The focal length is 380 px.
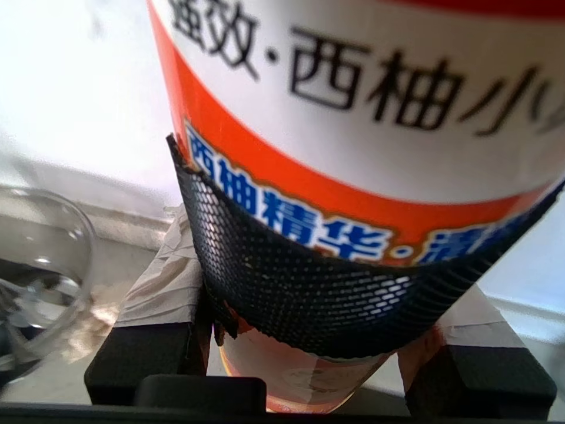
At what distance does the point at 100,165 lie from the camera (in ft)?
1.179

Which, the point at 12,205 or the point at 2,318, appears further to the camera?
the point at 12,205

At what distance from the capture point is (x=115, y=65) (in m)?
0.279

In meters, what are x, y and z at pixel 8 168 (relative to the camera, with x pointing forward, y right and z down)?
(0.386, -0.290, -0.047)

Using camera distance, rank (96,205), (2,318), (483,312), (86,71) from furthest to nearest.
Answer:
1. (96,205)
2. (2,318)
3. (86,71)
4. (483,312)

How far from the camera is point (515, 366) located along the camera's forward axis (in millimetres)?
80

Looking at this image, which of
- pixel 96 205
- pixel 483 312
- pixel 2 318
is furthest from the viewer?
pixel 96 205

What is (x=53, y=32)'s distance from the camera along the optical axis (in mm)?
267

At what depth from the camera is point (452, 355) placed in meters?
0.082

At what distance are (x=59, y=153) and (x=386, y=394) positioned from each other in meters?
0.394

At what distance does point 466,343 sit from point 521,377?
1.1 centimetres

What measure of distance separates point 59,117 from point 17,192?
0.137m

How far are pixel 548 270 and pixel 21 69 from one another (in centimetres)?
49.7

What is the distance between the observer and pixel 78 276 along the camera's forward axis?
363 mm

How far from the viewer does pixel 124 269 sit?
412 mm

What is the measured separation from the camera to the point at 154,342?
79 millimetres

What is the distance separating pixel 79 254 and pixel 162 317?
13.90 inches

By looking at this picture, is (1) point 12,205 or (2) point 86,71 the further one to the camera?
(1) point 12,205

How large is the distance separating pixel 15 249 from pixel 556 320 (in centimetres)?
57.3

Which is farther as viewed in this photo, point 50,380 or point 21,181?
point 21,181

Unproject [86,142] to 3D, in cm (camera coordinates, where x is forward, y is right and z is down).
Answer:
(34.0, -18.0, -6.4)

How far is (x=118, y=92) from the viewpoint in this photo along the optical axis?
296 mm

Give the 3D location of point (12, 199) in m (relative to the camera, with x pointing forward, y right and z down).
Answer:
(0.404, -0.299, -0.014)
